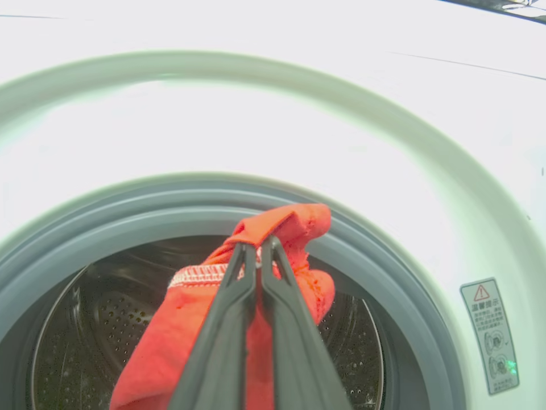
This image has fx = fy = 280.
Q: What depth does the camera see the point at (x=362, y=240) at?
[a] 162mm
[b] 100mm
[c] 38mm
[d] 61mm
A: [a] 162mm
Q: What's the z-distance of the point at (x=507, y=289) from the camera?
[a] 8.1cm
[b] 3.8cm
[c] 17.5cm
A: [c] 17.5cm
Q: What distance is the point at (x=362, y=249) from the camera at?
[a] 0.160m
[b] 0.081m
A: [a] 0.160m
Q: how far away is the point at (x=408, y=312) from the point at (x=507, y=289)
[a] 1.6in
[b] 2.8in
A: [b] 2.8in
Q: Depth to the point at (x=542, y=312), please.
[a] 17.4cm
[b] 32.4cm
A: [a] 17.4cm
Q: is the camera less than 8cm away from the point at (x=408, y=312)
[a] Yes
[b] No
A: [b] No
